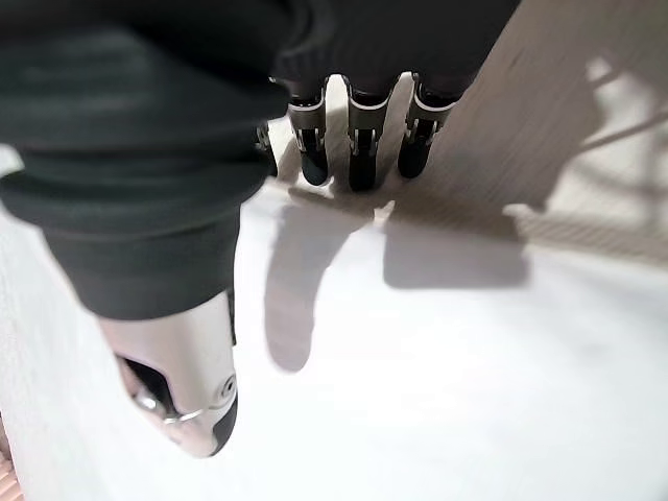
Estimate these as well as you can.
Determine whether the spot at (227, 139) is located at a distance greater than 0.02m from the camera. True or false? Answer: True
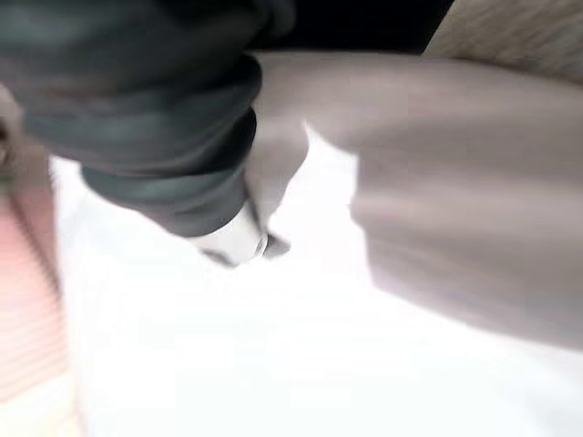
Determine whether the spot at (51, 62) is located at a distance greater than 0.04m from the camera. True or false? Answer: True
